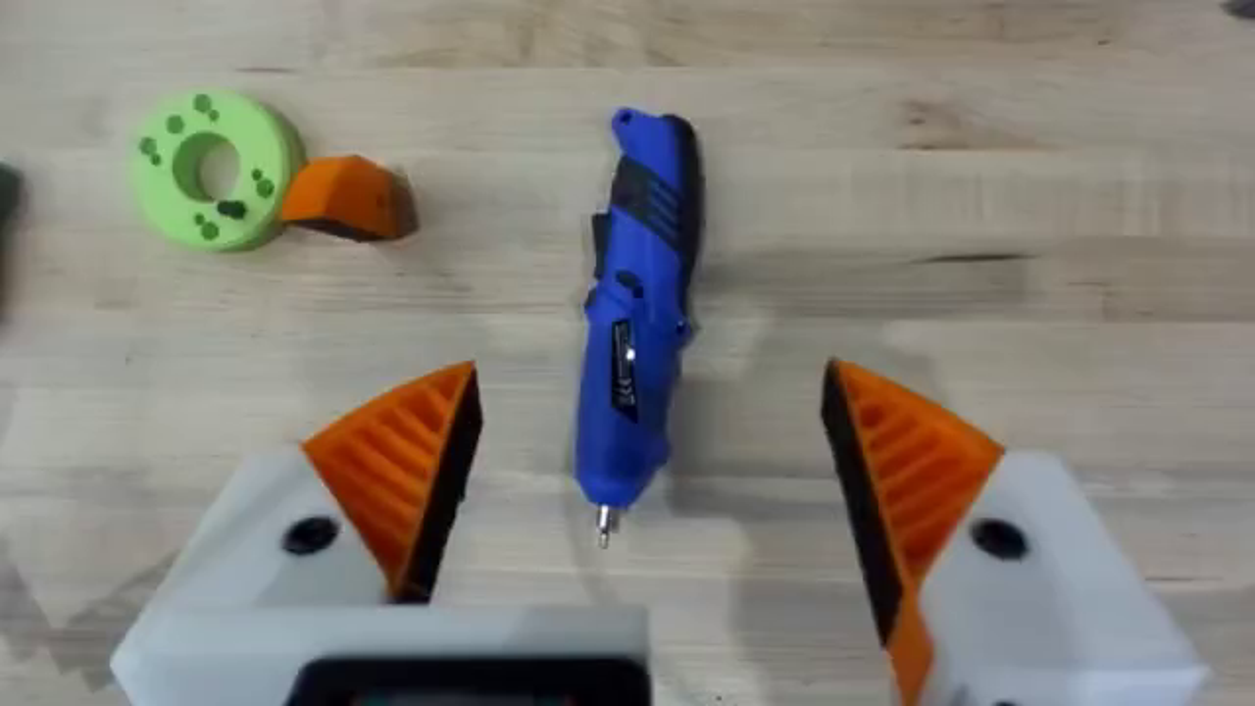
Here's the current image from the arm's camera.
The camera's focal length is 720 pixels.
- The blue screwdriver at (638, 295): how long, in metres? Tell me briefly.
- End to end, the blue screwdriver at (638, 295) spans about 0.222 metres.
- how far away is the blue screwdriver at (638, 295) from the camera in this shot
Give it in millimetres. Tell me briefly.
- Along the camera's viewing axis, the blue screwdriver at (638, 295) is 356 millimetres out.
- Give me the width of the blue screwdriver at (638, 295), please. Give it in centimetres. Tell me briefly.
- Edge to edge, the blue screwdriver at (638, 295) spans 5.3 centimetres.
